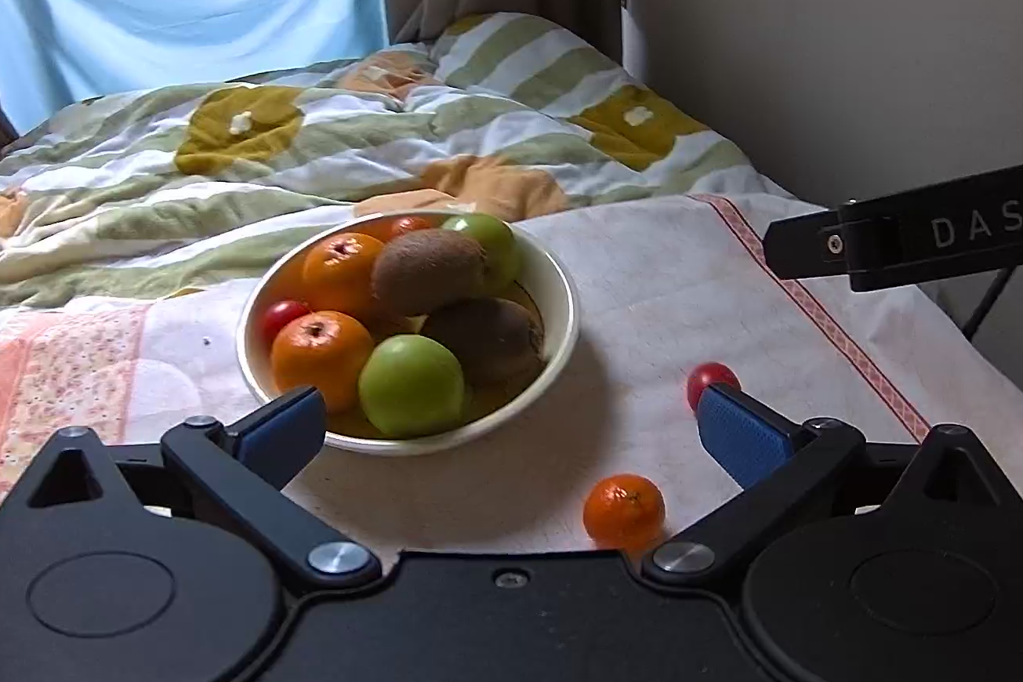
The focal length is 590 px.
Operator: If the camera panned left, would the red tomato @ (283, 313)'s distance from the centre of the view grow?
Robot: no
Operator: If you ran np.flipud on the photo, which side would the red tomato @ (283, 313) appear on, right or left?
Robot: left
